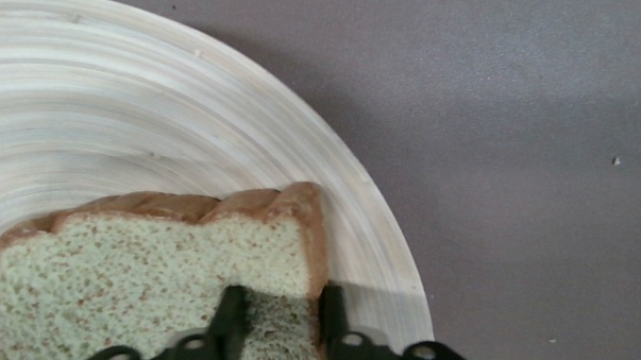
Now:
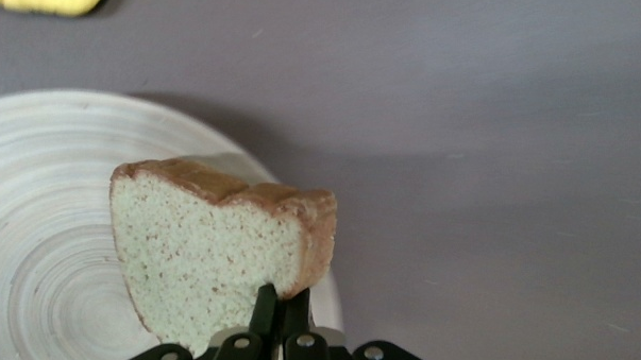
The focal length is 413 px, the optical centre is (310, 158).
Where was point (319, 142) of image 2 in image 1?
[421, 124]
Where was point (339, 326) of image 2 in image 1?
out of view
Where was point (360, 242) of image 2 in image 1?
[461, 276]
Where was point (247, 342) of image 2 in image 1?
on the gripper
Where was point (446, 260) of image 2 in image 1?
[583, 315]
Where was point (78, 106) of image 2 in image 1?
[67, 19]
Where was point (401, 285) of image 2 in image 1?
[511, 342]
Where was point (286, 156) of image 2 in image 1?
[370, 139]
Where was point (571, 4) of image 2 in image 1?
out of view
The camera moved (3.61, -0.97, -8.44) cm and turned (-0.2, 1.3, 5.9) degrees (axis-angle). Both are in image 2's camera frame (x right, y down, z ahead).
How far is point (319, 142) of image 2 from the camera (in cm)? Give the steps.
Same point in image 1: (421, 124)
Lens distortion: small
Without the rotation = (421, 124) rotated by (0.2, -1.3, -5.9) degrees = (407, 112)
Shift in x = 407 - 319 = 88 px
Pixels from centre = 407 - 310 = 97 px
Depth = (focal length × move right - pixels from centre × move ahead) / shift = (413 × 3.61 - 97 × (-8.44)) / 88 = (1490.93 - (-818.68)) / 88 = 2309.61 / 88 = 26.2 cm
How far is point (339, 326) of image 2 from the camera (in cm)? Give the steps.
Same point in image 1: out of view, so can't triangulate
Depth ≈ 28.0 cm
